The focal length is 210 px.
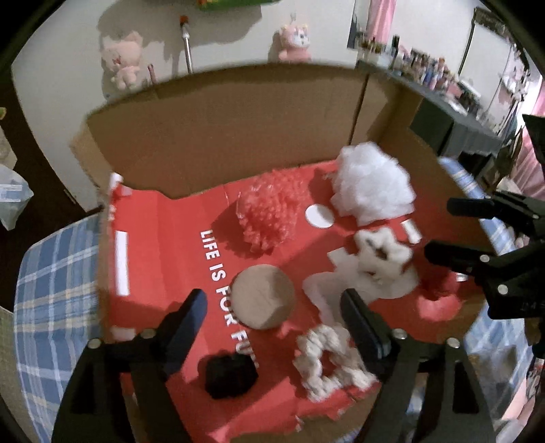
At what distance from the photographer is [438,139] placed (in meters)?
0.595

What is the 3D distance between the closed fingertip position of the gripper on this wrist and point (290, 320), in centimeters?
5.3

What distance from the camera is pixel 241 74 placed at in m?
0.136

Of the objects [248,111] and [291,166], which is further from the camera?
[291,166]

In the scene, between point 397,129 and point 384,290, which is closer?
point 384,290

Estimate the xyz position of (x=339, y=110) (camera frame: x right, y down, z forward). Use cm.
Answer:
(7.7, -14.5, 20.0)

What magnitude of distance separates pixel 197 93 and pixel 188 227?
13.4cm

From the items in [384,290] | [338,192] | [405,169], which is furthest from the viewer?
[405,169]

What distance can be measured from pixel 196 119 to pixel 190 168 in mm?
57

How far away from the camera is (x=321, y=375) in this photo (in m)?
0.134

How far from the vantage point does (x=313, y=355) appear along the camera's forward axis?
0.414 feet

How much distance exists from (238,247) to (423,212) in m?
0.238

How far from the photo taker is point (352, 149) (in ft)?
0.658

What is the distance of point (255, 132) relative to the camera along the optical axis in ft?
0.635

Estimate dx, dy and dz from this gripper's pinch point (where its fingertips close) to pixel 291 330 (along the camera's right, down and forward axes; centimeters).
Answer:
(1.6, 4.4, 3.2)

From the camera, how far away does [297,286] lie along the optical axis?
0.183 m

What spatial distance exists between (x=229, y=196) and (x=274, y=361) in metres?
0.176

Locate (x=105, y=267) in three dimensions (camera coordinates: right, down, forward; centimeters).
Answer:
(-12.3, 2.3, 11.6)

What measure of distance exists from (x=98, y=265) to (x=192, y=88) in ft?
0.511

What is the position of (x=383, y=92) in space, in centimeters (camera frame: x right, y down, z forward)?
(13.6, -17.8, 18.6)

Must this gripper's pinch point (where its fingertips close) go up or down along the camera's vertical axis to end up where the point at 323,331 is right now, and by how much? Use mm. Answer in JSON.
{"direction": "down", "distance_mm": 32}

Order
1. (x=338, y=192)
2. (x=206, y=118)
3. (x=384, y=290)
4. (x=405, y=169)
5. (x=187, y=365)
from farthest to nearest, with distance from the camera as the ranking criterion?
(x=405, y=169) > (x=338, y=192) > (x=384, y=290) > (x=206, y=118) > (x=187, y=365)

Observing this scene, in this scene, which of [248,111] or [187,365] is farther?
[248,111]

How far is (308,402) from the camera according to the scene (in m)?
0.125

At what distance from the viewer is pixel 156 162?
173mm

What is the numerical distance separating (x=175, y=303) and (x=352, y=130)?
0.278 m

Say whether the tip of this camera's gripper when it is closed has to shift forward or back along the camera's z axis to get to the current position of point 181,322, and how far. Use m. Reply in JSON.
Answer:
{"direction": "back", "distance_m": 0.051}
